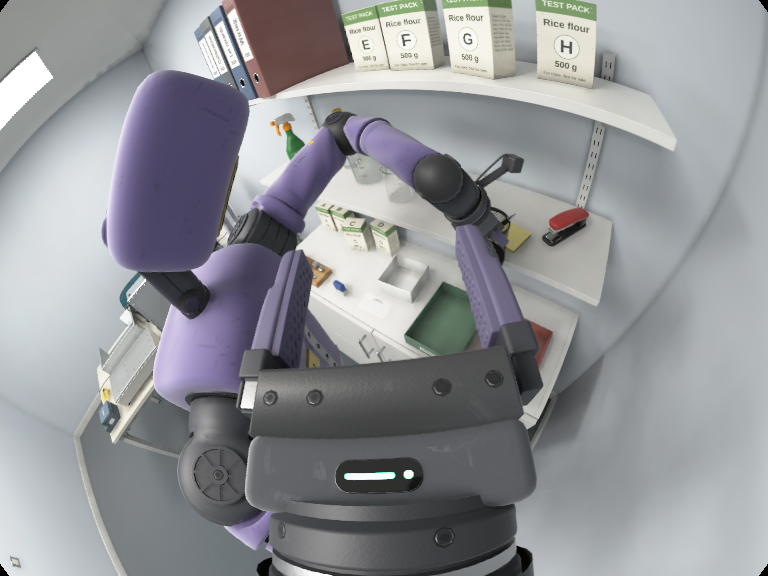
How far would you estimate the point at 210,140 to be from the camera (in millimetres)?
147

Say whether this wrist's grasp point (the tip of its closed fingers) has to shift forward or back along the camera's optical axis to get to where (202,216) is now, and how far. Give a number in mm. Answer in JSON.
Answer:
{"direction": "forward", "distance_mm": 41}

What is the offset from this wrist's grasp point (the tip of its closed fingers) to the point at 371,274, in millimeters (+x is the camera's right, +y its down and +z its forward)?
(-51, -40, 1069)

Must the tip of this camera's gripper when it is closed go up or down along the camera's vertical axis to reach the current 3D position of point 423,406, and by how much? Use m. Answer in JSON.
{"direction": "down", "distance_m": 0.045}

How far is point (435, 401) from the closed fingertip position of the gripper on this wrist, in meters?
0.081

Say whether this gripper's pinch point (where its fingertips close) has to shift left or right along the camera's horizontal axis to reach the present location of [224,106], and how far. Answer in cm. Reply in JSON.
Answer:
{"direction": "left", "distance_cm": 10.4}

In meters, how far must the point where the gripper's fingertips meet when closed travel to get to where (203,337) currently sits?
0.197

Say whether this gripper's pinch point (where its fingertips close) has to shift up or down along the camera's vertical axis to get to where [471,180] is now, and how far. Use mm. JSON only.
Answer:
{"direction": "up", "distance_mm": 123}

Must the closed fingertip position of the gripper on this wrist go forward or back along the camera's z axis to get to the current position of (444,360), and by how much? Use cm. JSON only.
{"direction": "back", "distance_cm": 6.1}

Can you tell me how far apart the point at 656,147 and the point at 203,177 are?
781 mm

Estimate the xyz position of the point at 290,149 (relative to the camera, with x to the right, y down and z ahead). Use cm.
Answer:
(-35.2, -52.2, 94.8)

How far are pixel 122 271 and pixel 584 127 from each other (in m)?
3.516

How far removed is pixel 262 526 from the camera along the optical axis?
0.155 metres

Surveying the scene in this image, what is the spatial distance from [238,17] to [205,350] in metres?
0.733

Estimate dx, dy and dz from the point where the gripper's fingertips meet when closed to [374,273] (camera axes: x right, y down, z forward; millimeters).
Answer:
(-38, -44, 1069)

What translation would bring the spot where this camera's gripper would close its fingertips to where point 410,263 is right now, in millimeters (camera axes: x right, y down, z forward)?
(108, -81, 1006)

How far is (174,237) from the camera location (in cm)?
15.9

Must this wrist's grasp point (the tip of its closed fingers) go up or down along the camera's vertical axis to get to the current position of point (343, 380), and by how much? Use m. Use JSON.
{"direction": "down", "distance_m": 0.041}

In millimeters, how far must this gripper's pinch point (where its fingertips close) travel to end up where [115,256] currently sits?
188

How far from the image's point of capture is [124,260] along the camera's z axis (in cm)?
14.0
